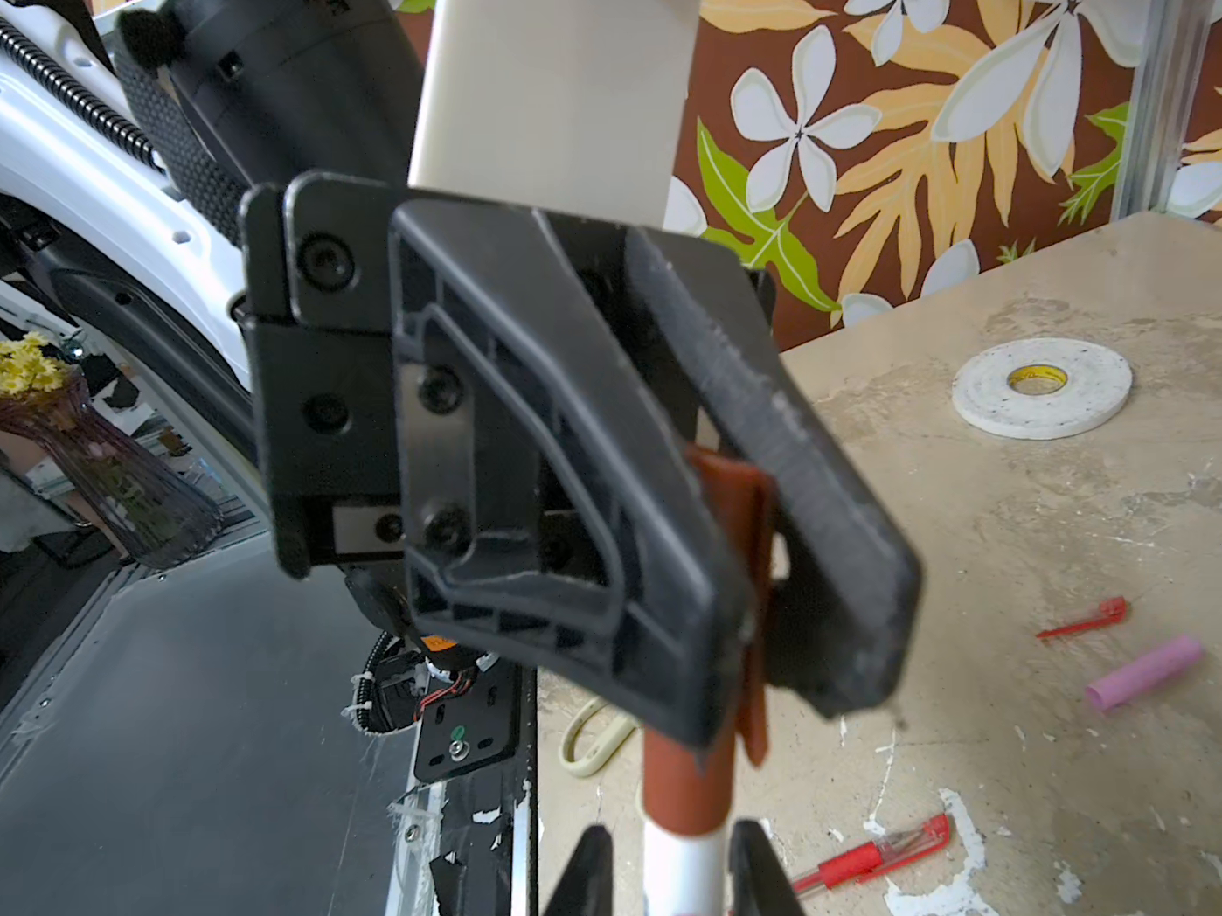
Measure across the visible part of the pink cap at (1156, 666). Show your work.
Actual span ≈ 6.3 cm
Edge pixels: (1090, 702), (1200, 643)
Span in the image = √((1200 - 1090)² + (702 - 643)²) = 125 px
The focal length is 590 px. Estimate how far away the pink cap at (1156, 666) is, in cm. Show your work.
Distance from the camera = focal length · actual span / span in the image = 590 · 6.3 / 125 = 29.7 cm
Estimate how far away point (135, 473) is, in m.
0.694
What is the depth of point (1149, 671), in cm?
29.4
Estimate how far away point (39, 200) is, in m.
0.252
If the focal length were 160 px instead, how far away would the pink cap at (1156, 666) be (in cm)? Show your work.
Distance from the camera = focal length · actual span / span in the image = 160 · 6.3 / 125 = 8.1 cm
